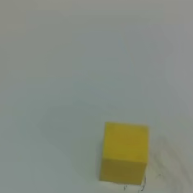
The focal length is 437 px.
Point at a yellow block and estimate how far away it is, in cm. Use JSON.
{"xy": [125, 152], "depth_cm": 37.4}
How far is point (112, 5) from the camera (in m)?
0.560
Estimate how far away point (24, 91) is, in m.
0.475
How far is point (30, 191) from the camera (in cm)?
40.4
